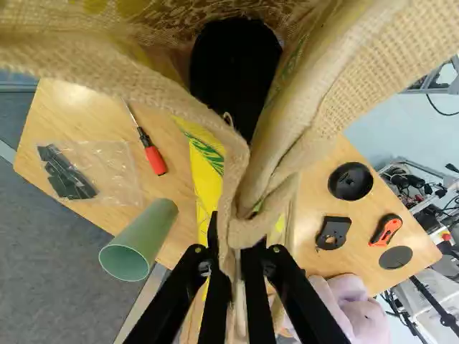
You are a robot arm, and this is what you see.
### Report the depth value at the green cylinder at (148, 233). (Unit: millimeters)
It's about 326 millimeters away.

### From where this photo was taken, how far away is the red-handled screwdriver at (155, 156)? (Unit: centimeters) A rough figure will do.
Around 38 centimeters.

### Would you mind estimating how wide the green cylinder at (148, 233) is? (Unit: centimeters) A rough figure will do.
About 8 centimeters, judging by the image.

